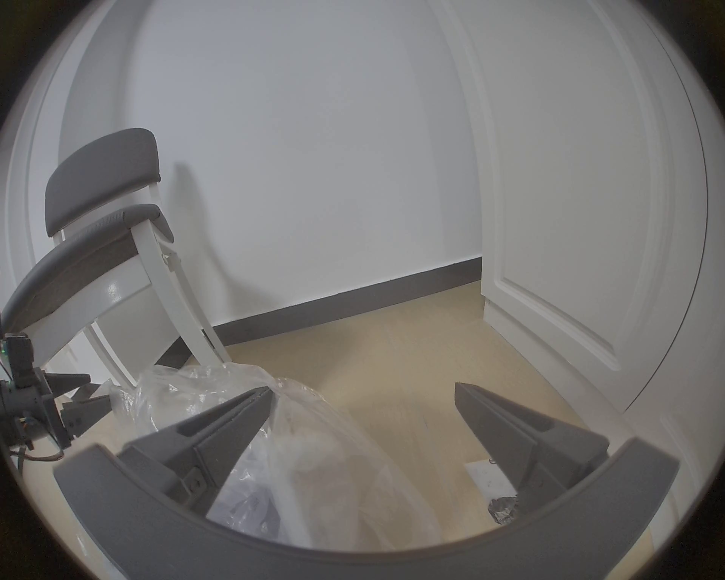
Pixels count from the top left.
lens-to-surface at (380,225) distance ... 56 centimetres
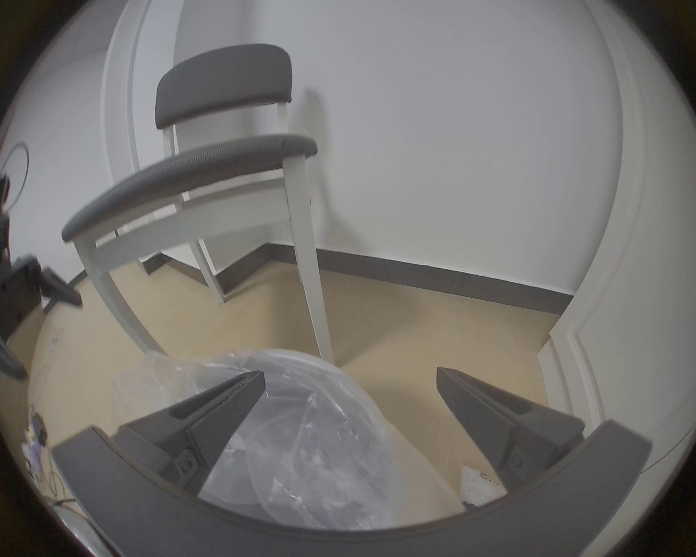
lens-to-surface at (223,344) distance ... 47 centimetres
